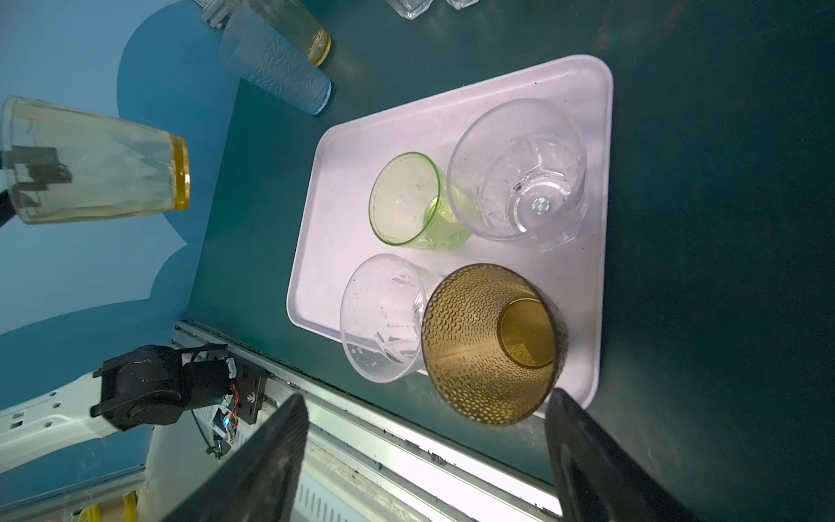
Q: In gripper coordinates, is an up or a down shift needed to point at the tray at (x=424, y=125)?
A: up
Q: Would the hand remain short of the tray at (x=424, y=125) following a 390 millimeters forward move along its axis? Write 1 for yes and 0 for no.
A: 0
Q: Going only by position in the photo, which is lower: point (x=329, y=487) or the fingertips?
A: point (x=329, y=487)
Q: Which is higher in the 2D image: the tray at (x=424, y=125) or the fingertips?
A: the tray at (x=424, y=125)
